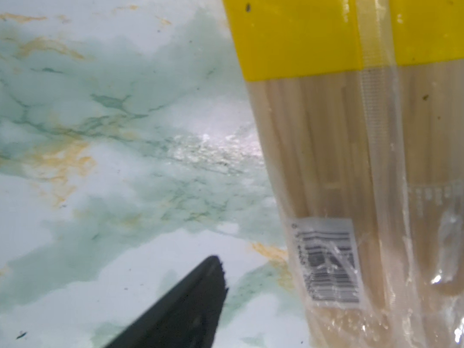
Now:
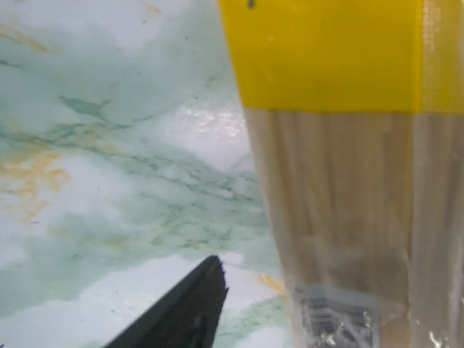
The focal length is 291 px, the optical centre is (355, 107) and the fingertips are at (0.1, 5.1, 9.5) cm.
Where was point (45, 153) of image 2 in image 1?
[77, 143]
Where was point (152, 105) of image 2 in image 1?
[164, 96]
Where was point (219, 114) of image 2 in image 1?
[216, 100]
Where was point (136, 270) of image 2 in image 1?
[147, 246]
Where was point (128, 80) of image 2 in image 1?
[145, 77]
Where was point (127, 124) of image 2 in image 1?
[143, 113]
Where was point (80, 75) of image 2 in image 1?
[109, 76]
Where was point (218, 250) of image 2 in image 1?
[217, 222]
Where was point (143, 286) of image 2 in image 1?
[153, 261]
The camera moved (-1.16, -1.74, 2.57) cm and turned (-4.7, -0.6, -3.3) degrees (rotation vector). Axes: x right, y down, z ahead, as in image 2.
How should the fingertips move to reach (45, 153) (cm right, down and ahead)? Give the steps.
In image 1: (77, 143)
Lens distortion: small
With the camera's turn undone = (77, 143) rotated by (4.7, 0.6, 3.3) degrees = (83, 103)
Disparity in y = 103 - 153 = -50 px
Pixels from centre = 103 - 107 = -4 px
Depth = (focal length * move down - pixels from centre * move ahead) / disparity = (291 * (-1.74) - (-4) * 2.57) / (-50) = (-506.34 - (-10.28)) / (-50) = -496.06 / (-50) = 9.9 cm
Right of the camera = (x - centre x) * depth / focal length = (45 - 355) * 9.9 / 291 = -10.5 cm
Down from the camera = (y - centre y) * depth / focal length = (153 - 107) * 9.9 / 291 = 1.6 cm
From the fingertips = (right, down, depth) - fingertips = (-10.5, 1.6, 9.9) - (0.1, 5.1, 9.5) = (-10.6, -3.5, 0.4) cm
Would the fingertips close on that exact spot? no
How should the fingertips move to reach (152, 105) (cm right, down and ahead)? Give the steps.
In image 1: (164, 96)
Lens distortion: small
With the camera's turn undone = (164, 96) rotated by (4.7, 0.6, 3.3) degrees = (168, 61)
Disparity in y = 61 - 105 = -44 px
Pixels from centre = 61 - 107 = -46 px
Depth = (focal length * move down - pixels from centre * move ahead) / disparity = (291 * (-1.74) - (-46) * 2.57) / (-44) = (-506.34 - (-118.22)) / (-44) = -388.12 / (-44) = 8.8 cm
Right of the camera = (x - centre x) * depth / focal length = (152 - 355) * 8.8 / 291 = -6.1 cm
Down from the camera = (y - centre y) * depth / focal length = (105 - 107) * 8.8 / 291 = -0.1 cm
From the fingertips = (right, down, depth) - fingertips = (-6.1, -0.1, 8.8) - (0.1, 5.1, 9.5) = (-6.2, -5.2, -0.7) cm
Would the fingertips close on that exact spot? no
